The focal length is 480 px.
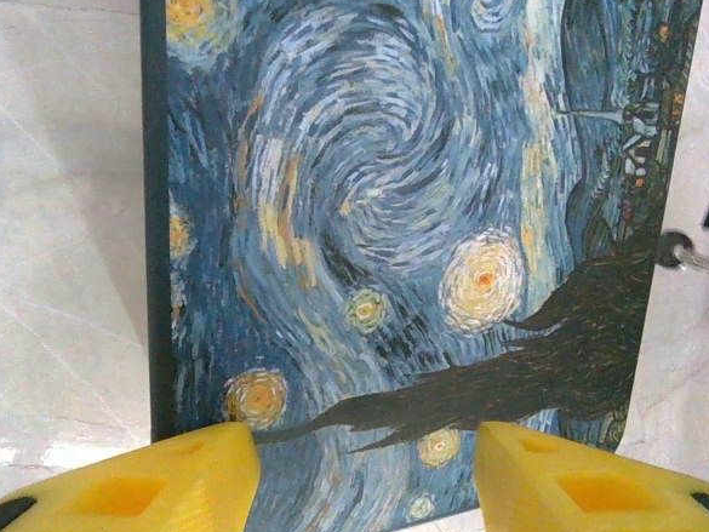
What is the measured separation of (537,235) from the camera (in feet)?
0.358

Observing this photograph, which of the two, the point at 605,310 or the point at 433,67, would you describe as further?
the point at 605,310

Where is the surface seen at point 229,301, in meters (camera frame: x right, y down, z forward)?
(-0.022, 0.006, 0.083)

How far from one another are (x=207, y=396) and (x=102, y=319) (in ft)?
0.262

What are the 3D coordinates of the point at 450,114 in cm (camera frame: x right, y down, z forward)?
(1.9, -3.0, 9.3)

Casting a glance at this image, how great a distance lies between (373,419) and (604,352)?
0.223 feet

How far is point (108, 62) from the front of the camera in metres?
0.133

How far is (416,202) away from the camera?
0.095 meters

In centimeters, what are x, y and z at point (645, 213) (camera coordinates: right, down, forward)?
(7.6, -1.4, 12.3)

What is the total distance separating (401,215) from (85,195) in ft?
0.323

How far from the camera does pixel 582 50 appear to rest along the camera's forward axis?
10.2 centimetres

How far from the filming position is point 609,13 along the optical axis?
0.103m

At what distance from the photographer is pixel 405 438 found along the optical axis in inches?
4.17

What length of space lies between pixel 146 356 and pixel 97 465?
0.087m

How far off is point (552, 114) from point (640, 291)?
5.9 centimetres

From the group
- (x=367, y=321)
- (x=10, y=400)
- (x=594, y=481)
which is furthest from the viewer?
(x=10, y=400)

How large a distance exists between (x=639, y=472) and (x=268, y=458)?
64 millimetres

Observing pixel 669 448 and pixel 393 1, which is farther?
pixel 669 448

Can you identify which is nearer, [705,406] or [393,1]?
[393,1]

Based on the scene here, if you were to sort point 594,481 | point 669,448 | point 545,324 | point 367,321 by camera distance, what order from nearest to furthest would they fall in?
point 594,481 < point 367,321 < point 545,324 < point 669,448

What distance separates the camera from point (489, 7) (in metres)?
0.090

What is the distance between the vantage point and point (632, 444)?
269 mm

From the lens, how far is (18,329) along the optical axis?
0.138 meters
